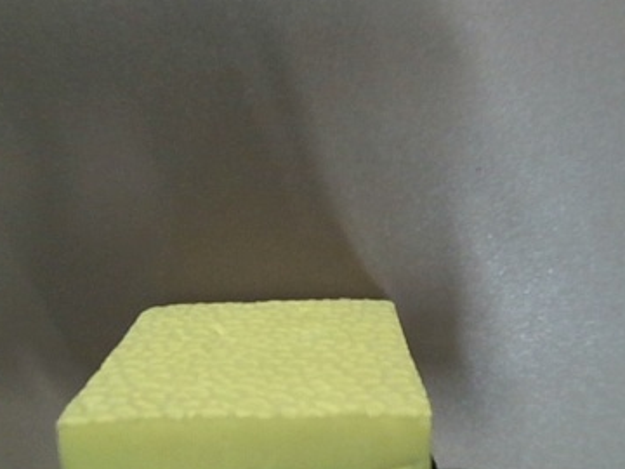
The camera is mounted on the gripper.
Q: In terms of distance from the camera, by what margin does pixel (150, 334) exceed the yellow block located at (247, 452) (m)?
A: 0.034
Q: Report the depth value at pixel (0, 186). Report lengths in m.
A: 0.164
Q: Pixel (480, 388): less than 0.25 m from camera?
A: yes
